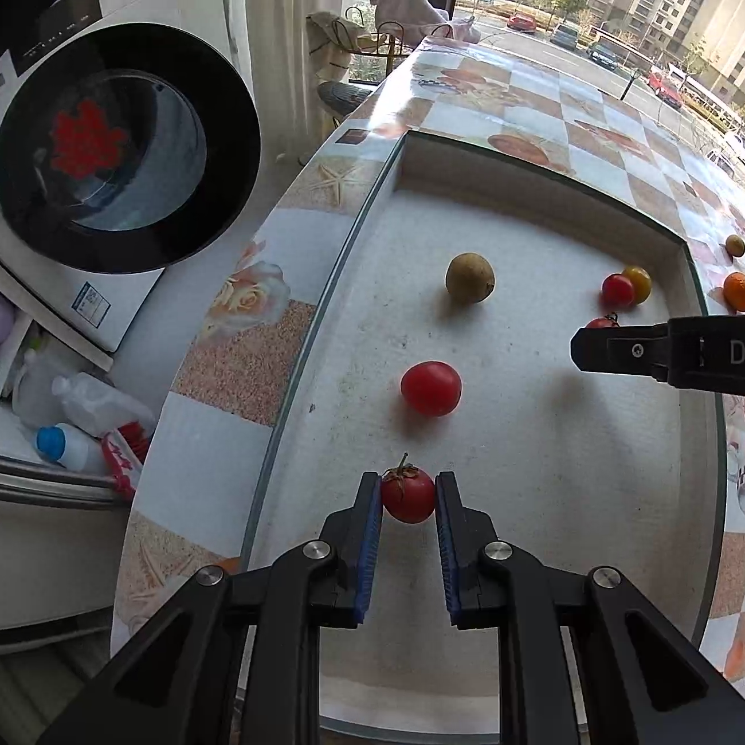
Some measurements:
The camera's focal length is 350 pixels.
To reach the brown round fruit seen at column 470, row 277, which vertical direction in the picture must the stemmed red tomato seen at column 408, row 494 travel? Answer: up
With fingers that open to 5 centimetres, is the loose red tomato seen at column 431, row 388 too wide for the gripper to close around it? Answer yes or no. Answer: no
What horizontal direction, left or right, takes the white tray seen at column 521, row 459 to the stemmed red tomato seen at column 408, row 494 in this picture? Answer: left
